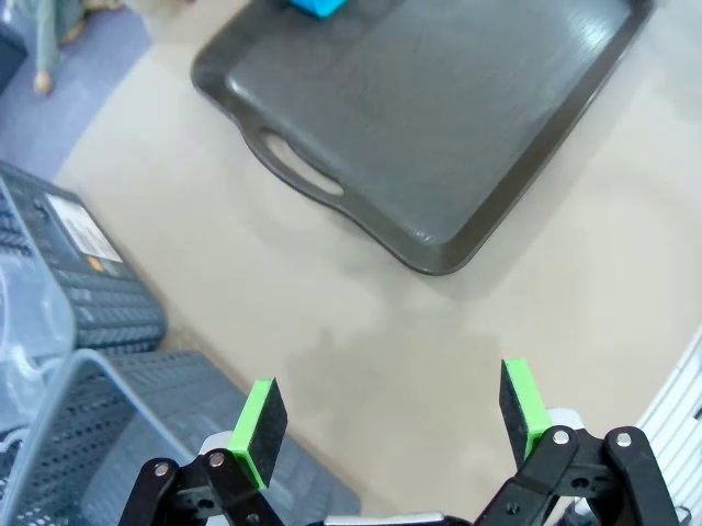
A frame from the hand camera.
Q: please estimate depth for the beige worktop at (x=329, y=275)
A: around 30.5cm
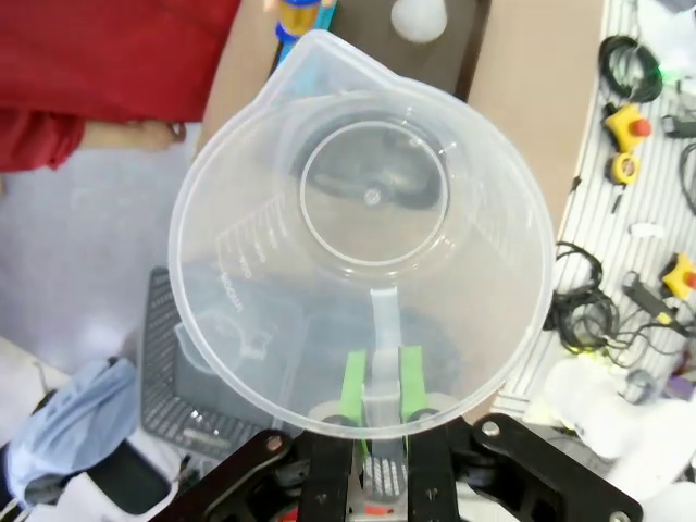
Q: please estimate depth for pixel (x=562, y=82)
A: around 53.2cm
